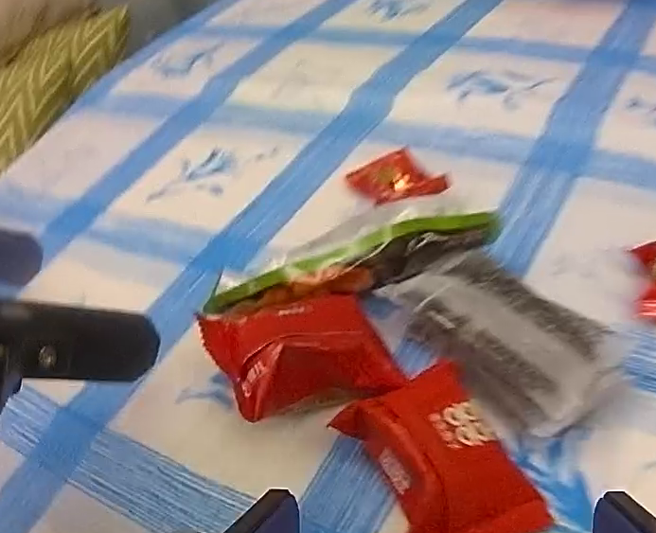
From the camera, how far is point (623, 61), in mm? 378 mm
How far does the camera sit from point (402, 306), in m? 0.243 m
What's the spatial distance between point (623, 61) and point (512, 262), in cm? 18.7 cm
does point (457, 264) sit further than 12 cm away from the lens yes
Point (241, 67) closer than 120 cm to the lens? yes
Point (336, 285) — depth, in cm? 25.7 cm
